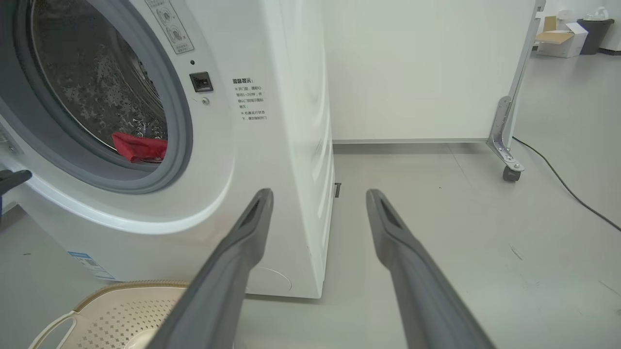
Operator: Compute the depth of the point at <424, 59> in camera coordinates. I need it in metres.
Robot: Roughly 0.728 metres from the viewpoint.
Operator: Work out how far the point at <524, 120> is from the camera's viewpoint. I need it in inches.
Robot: 43.5 inches, roughly.
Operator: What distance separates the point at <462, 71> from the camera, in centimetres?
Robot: Looks like 73.0 centimetres.
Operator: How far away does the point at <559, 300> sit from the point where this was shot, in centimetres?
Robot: I'd estimate 44.3 centimetres.
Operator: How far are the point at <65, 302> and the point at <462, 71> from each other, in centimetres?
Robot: They're about 128.1 centimetres apart.
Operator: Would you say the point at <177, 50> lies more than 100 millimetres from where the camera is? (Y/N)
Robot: Y.
